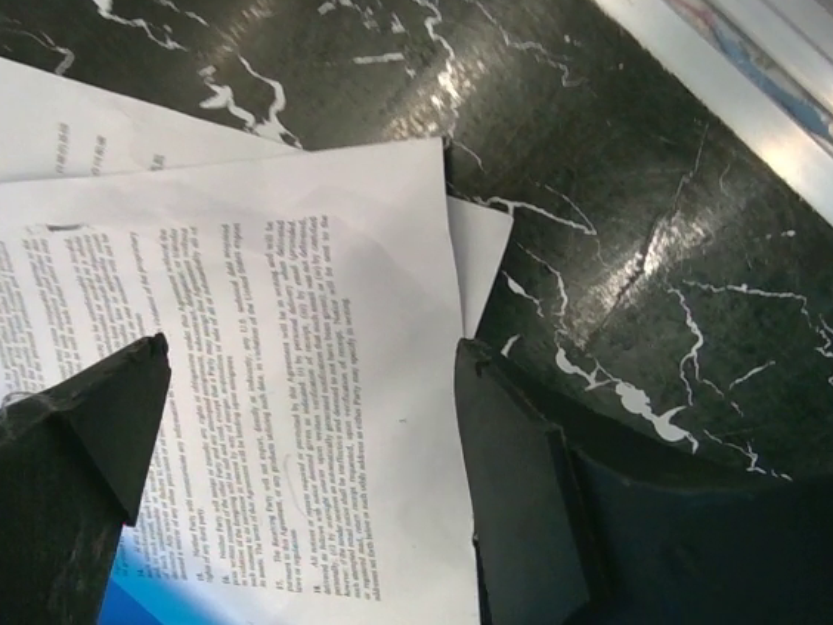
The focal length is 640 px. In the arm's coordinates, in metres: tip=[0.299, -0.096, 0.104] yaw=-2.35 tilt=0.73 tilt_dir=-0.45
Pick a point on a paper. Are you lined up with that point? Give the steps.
Paper: at (304, 528)
Where the gripper would land if it went straight down: (383, 281)
Gap right in the picture ≈ -0.034 m
Gap up in the picture ≈ -0.108 m
Picture right, in the arm's axes = (cos(yaw), sin(yaw)) = (cos(-2.35), sin(-2.35)) = (-0.703, -0.711)
Picture up, in the arm's axes = (-sin(yaw), cos(yaw)) = (0.711, -0.703)
Move = gap right × picture right + gap up × picture up = -0.034 × (-0.703, -0.711) + (-0.108) × (0.711, -0.703) = (-0.053, 0.100) m
Goal = tip + move = (0.299, -0.096) + (-0.053, 0.100) = (0.246, 0.004) m
Distance to move = √((-0.053)² + 0.100²) = 0.113 m
Lined up (within 0.02 m)? 0.113 ≥ 0.02, so no
